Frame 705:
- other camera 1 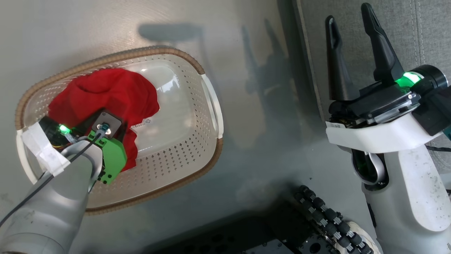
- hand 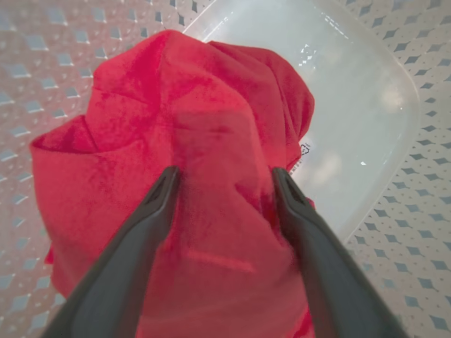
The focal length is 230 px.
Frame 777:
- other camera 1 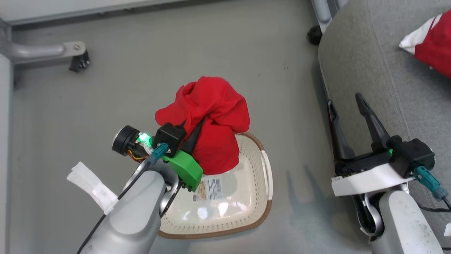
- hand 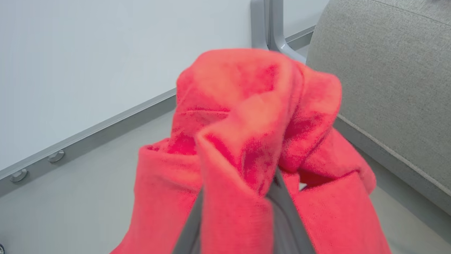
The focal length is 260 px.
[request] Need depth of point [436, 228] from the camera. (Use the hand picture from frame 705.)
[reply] 132 mm from the camera.
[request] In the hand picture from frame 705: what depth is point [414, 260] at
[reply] 132 mm, roughly.
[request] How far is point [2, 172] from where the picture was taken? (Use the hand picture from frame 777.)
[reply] Close to 514 mm.
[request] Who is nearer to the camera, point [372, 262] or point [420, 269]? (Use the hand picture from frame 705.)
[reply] Pretty sure it's point [420, 269].
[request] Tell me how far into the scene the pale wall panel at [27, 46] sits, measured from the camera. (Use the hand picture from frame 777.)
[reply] The depth is 429 mm.
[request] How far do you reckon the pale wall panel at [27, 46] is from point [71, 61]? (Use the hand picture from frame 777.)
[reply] ~69 mm
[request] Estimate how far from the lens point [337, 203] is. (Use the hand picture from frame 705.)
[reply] About 176 mm from the camera.
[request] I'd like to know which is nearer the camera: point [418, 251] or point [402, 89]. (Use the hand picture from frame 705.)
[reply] Point [418, 251] is in front.
